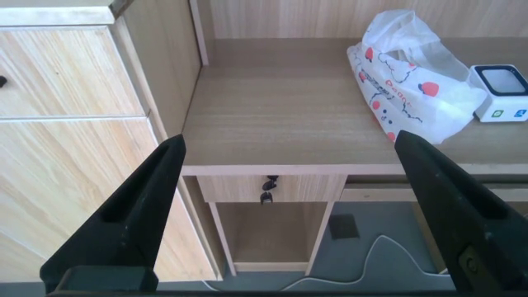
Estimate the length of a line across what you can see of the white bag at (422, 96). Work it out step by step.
Actual size ~ 23.4 cm
Opposite edges: (364, 35), (456, 132)
Size in the image = sqrt((456 - 364)**2 + (132 - 35)**2) = 134 px
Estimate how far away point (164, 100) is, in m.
0.411
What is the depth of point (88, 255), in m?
0.070
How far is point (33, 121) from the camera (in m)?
0.370
